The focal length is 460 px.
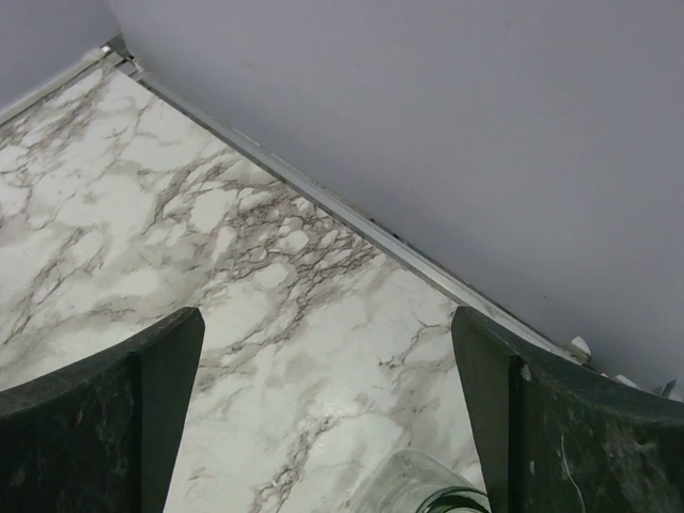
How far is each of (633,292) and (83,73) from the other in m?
0.646

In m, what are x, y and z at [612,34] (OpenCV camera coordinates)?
(0.137, -0.113, 0.233)

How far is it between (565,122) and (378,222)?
24.2 centimetres

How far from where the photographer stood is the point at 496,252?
1.357 feet

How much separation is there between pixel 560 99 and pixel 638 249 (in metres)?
0.121

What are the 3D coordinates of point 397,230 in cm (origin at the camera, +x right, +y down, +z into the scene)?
(5.8, -2.8, 49.0)

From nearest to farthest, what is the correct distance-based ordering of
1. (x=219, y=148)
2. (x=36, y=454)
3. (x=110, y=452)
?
(x=36, y=454) < (x=110, y=452) < (x=219, y=148)

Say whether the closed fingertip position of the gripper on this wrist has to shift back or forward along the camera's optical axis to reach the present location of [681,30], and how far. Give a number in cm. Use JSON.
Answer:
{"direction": "forward", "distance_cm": 6.4}

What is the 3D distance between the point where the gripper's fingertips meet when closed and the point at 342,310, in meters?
0.273

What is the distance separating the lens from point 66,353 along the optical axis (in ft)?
1.327

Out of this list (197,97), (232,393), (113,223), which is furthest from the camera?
(197,97)

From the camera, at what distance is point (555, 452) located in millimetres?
77

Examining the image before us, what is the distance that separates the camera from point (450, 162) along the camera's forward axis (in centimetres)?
37.5

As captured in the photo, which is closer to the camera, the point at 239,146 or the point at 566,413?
the point at 566,413

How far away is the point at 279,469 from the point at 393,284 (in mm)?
185

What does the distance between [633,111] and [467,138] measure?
4.49 inches

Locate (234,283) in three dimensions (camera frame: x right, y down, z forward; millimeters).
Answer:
(-101, 26, 435)

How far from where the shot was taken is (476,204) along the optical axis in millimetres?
388

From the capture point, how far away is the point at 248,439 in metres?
0.368

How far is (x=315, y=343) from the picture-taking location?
40.6 centimetres

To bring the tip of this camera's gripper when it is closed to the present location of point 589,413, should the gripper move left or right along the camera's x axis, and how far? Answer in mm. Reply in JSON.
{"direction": "right", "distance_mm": 40}

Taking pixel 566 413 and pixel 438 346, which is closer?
pixel 566 413

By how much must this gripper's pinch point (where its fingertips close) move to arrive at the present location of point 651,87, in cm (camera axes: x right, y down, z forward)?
(16.5, -10.8, 8.9)

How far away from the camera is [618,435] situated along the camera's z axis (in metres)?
0.059

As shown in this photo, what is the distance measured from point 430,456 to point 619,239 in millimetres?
213

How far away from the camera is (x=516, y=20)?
259 millimetres

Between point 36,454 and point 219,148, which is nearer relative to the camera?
point 36,454
